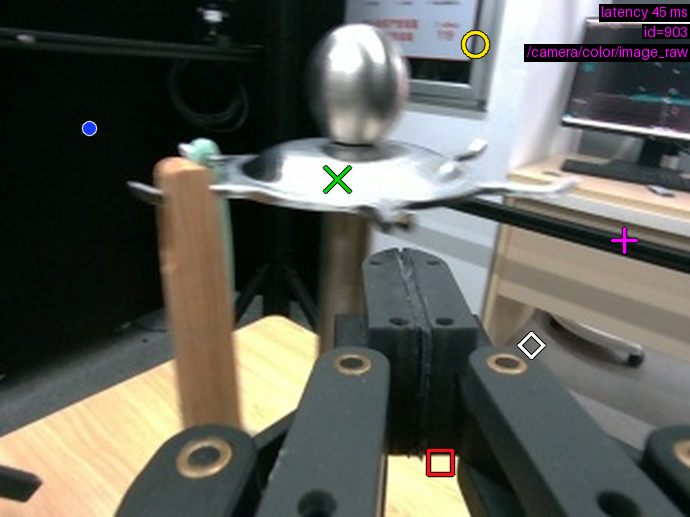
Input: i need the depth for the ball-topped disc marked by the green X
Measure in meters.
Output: 0.14 m
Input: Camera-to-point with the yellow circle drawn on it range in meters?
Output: 1.37 m
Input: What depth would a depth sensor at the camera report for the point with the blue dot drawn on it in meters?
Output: 1.35 m
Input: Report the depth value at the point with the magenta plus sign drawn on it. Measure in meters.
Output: 1.00 m
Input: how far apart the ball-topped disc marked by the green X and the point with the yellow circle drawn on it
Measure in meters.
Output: 1.44 m
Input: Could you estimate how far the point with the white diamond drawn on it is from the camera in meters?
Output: 1.88 m
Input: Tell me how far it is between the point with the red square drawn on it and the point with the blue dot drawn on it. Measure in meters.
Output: 1.31 m
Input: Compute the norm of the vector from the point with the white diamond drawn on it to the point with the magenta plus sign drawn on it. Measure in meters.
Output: 0.98 m
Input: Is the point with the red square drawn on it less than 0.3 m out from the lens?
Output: Nope
